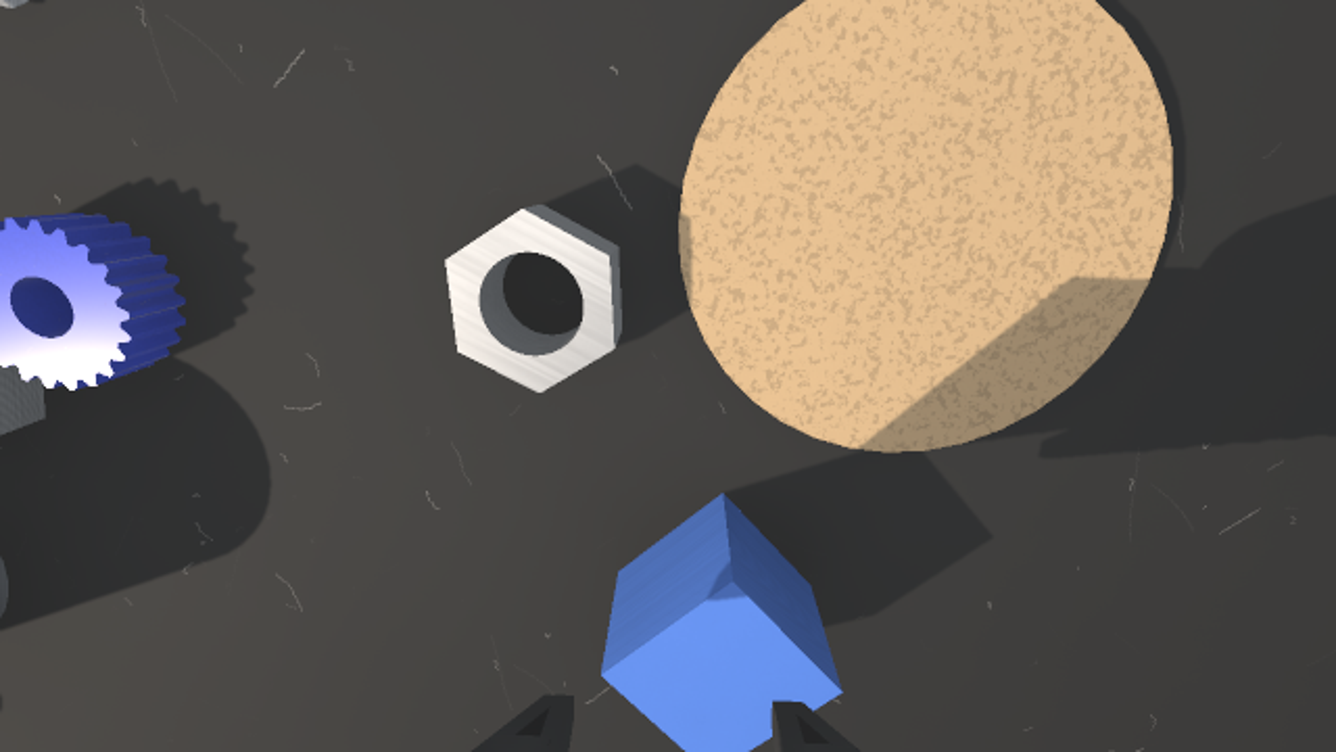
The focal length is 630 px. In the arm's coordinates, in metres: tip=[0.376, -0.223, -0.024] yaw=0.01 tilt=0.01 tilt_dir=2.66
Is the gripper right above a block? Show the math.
Block: pixel (717, 633)
Going straight down, the gripper lands at: (674, 628)
Gap right in the picture ≈ 0.009 m
Gap up in the picture ≈ 0.000 m
Picture right, in the arm's axes = (cos(yaw), sin(yaw)) = (cos(0.01), sin(0.01)) = (1.000, 0.010)
Picture up, in the arm's axes = (-sin(yaw), cos(yaw)) = (-0.010, 1.000)
Move = gap right × picture right + gap up × picture up = 0.009 × (1.000, 0.010) + 0.000 × (-0.010, 1.000) = (0.009, 0.000) m
Target = tip + move = (0.376, -0.223) + (0.009, 0.000) = (0.385, -0.223) m
Distance to move = √(0.009² + 0.000²) = 0.009 m
Lined up (within 0.02 m)? 0.009 < 0.02, so yes
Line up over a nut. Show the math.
Nut: pixel (495, 320)
Going straight down, the gripper lands at: (674, 628)
Gap right in the picture ≈ -0.038 m
Gap up in the picture ≈ 0.057 m
Picture right, in the arm's axes = (cos(yaw), sin(yaw)) = (cos(0.01), sin(0.01)) = (1.000, 0.010)
Picture up, in the arm's axes = (-sin(yaw), cos(yaw)) = (-0.010, 1.000)
Move = gap right × picture right + gap up × picture up = -0.038 × (1.000, 0.010) + 0.057 × (-0.010, 1.000) = (-0.039, 0.057) m
Target = tip + move = (0.376, -0.223) + (-0.039, 0.057) = (0.337, -0.166) m
Distance to move = √((-0.039)² + 0.057²) = 0.069 m
Lined up before moving (within 0.02 m)? 0.069 ≥ 0.02, so no
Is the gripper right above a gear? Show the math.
Gear: pixel (101, 291)
Going straight down, the gripper lands at: (674, 628)
Gap right in the picture ≈ -0.117 m
Gap up in the picture ≈ 0.063 m
Picture right, in the arm's axes = (cos(yaw), sin(yaw)) = (cos(0.01), sin(0.01)) = (1.000, 0.010)
Picture up, in the arm's axes = (-sin(yaw), cos(yaw)) = (-0.010, 1.000)
Move = gap right × picture right + gap up × picture up = -0.117 × (1.000, 0.010) + 0.063 × (-0.010, 1.000) = (-0.118, 0.062) m
Target = tip + move = (0.376, -0.223) + (-0.118, 0.062) = (0.258, -0.161) m
Distance to move = √((-0.118)² + 0.062²) = 0.133 m
Lined up (within 0.02 m)? 0.133 ≥ 0.02, so no
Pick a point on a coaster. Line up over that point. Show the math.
Coaster: pixel (923, 214)
Going straight down, the gripper lands at: (674, 628)
Gap right in the picture ≈ 0.050 m
Gap up in the picture ≈ 0.080 m
Picture right, in the arm's axes = (cos(yaw), sin(yaw)) = (cos(0.01), sin(0.01)) = (1.000, 0.010)
Picture up, in the arm's axes = (-sin(yaw), cos(yaw)) = (-0.010, 1.000)
Move = gap right × picture right + gap up × picture up = 0.050 × (1.000, 0.010) + 0.080 × (-0.010, 1.000) = (0.049, 0.081) m
Target = tip + move = (0.376, -0.223) + (0.049, 0.081) = (0.425, -0.142) m
Distance to move = √(0.049² + 0.081²) = 0.095 m
Lined up before moving (within 0.02 m)? 0.095 ≥ 0.02, so no
